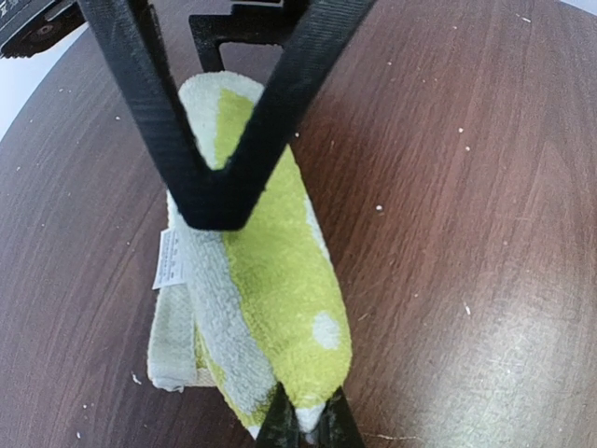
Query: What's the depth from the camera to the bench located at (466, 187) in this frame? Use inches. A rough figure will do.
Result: Approx. 5 inches.
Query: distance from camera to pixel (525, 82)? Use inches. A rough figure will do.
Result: Approx. 6 inches.
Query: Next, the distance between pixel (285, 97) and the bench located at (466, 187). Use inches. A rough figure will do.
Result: Approx. 4 inches.
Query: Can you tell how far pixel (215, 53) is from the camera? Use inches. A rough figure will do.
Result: Approx. 6 inches.
